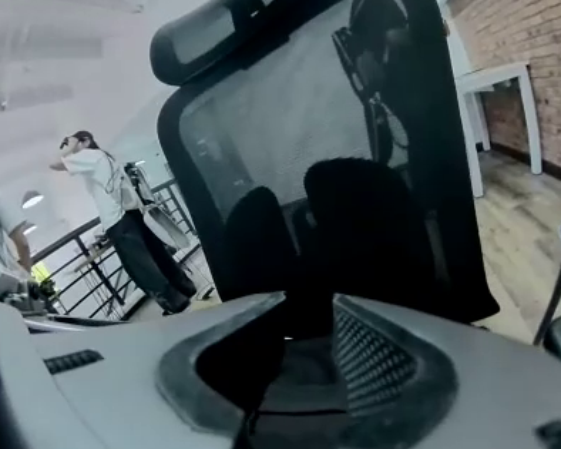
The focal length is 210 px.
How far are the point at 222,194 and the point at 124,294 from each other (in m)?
2.548

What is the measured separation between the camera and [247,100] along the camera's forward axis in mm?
311

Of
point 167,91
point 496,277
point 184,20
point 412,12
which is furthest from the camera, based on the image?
point 167,91

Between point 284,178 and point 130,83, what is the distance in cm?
365.4

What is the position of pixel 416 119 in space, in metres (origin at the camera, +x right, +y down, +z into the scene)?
(0.154, -0.118, 0.196)

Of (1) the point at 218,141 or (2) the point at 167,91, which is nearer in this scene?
(1) the point at 218,141

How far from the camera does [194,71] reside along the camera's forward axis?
0.319 m

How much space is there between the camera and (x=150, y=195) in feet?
5.277

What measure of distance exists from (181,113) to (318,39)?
0.287m

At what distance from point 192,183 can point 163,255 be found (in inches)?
58.41

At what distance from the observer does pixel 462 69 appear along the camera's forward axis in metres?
1.193

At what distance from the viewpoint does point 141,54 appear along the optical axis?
85.20 inches

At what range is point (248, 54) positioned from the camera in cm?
28.4

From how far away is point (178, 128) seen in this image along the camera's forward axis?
0.383 meters

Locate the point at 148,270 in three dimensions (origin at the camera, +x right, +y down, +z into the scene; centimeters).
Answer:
(-98.5, 35.8, 152.1)

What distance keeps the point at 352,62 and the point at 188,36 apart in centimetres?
30.0

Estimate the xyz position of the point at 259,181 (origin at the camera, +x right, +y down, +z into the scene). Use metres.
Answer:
(-0.033, -0.066, 0.331)

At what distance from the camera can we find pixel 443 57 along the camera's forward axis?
0.152m

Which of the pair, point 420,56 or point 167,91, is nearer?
point 420,56

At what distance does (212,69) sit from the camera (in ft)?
1.034

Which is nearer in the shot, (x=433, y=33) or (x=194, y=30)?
(x=433, y=33)

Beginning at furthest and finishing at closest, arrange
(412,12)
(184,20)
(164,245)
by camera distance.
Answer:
(164,245), (184,20), (412,12)

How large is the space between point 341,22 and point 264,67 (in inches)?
5.30
